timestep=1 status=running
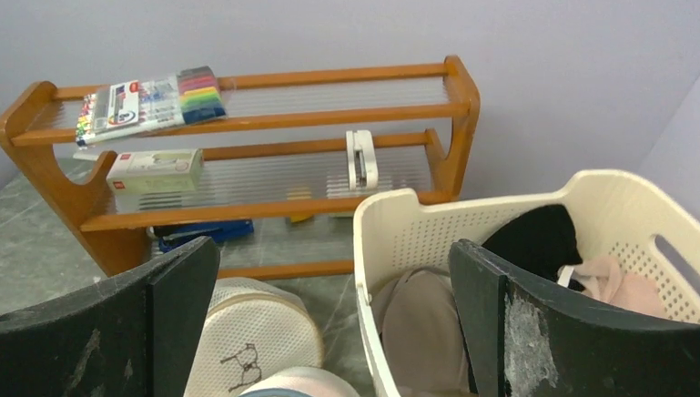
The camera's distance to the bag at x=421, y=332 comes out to 49.3 cm.
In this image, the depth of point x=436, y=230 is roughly 51.6 cm.
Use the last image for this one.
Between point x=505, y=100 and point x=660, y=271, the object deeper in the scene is point x=505, y=100.
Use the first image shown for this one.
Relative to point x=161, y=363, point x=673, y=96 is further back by 44.5 cm.
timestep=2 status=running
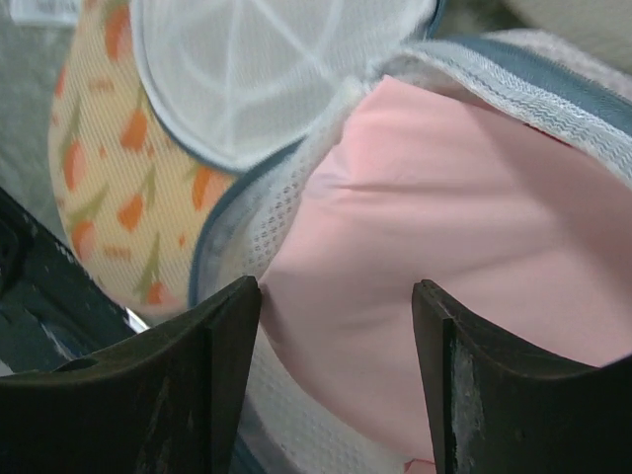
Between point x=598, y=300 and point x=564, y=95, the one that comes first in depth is point x=564, y=95.
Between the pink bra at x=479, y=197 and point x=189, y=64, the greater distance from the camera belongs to point x=189, y=64.
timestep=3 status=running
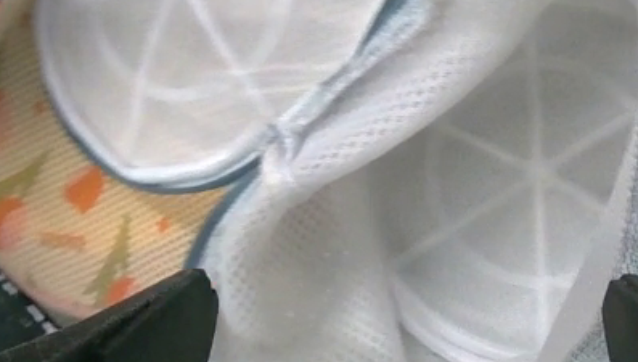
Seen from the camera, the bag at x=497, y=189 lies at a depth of 27.3 cm.
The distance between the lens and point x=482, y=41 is 18.4 cm.
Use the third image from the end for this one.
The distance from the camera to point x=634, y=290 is 49.3 cm.
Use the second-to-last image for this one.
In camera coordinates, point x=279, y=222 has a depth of 15.0 cm.
